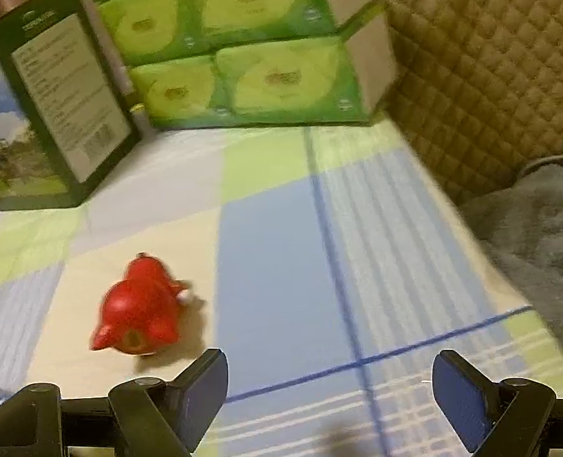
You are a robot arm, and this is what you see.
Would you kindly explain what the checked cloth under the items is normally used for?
A cloth like this is normally used to cover and protect a surface such as a table.
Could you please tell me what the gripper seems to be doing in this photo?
It seems to be hovering with its jaws open above a cloth-covered surface, perhaps getting ready to pick something up.
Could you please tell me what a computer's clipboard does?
It temporarily holds copied or cut content so that it can be pasted somewhere else.
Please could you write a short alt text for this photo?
A small shiny red figure sits on a pastel checked cloth, with green packages behind it and open black gripper jaws in front.
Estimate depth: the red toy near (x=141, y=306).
Close to 25.2 centimetres.
